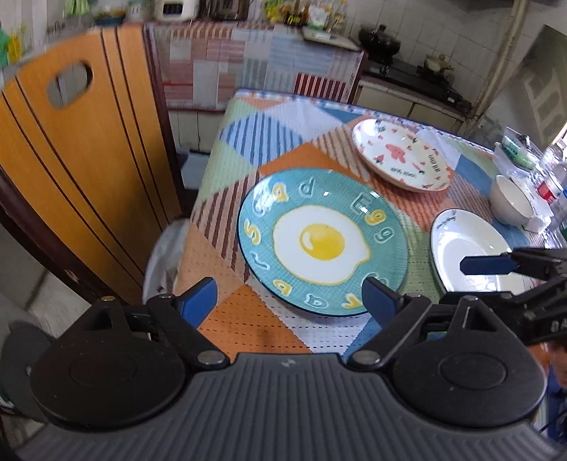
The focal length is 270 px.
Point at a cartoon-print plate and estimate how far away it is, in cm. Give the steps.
Pixel: (314, 231)
Edges: (243, 202), (402, 281)
Apparent size = √((402 − 243)² + (281 − 202)²) = 178 px
Actual size ≈ 19.2 cm
Depth = focal length × actual size / apparent size = 270 × 19.2 / 178 = 29.1 cm
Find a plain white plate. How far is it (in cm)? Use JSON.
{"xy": [459, 234], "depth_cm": 33.3}
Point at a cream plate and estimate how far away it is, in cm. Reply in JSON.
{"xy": [390, 148], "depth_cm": 46.7}
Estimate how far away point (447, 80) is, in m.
1.28
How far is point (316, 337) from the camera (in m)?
0.24
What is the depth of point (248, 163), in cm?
37.8
